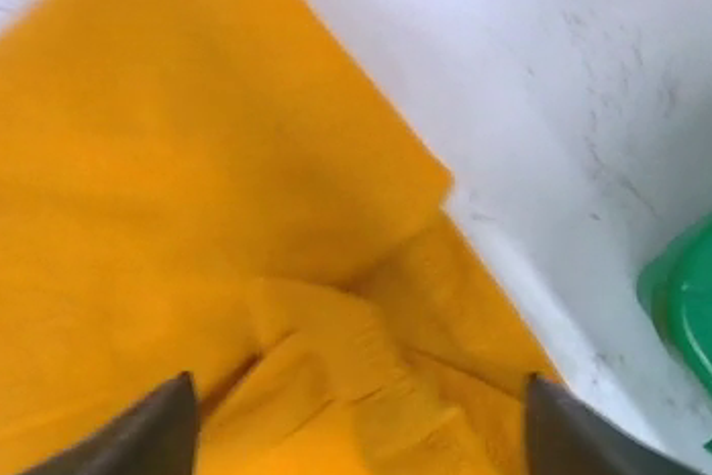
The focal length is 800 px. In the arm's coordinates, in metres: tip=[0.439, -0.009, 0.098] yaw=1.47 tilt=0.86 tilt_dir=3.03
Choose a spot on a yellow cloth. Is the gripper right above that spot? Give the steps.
Yellow cloth: pixel (162, 184)
Going straight down, the gripper lands at: (358, 380)
Offset right in the image ≈ -0.052 m
Offset up in the image ≈ 0.048 m
Image right, in the arm's axes = (cos(yaw), sin(yaw)) = (cos(1.47), sin(1.47)) = (0.101, 0.995)
Image up, in the arm's axes = (-sin(yaw), cos(yaw)) = (-0.995, 0.101)
Move = offset right · image right + offset up · image up = -0.052 · (0.101, 0.995) + 0.048 · (-0.995, 0.101) = (-0.053, -0.047) m
Target = tip + move = (0.439, -0.009) + (-0.053, -0.047) = (0.386, -0.056) m
Distance to move = √((-0.053)² + (-0.047)²) = 0.071 m
Lined up (within 0.02 m)? 0.071 ≥ 0.02, so no
